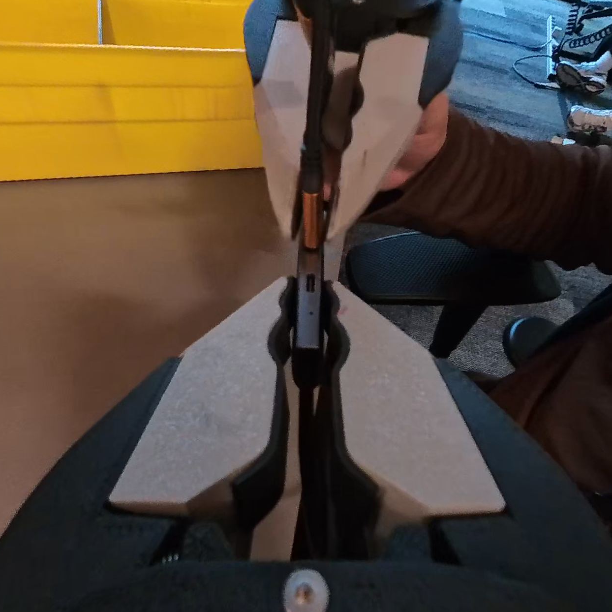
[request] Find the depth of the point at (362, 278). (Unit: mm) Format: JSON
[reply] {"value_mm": 398}
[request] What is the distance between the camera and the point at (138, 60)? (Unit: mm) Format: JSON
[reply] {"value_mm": 254}
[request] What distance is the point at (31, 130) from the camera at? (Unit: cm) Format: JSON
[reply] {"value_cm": 27.6}
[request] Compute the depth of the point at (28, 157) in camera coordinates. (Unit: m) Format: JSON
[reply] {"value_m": 0.293}
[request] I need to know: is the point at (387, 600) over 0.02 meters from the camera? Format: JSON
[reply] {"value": true}
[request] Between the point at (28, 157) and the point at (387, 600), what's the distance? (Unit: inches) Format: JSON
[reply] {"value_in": 13.9}
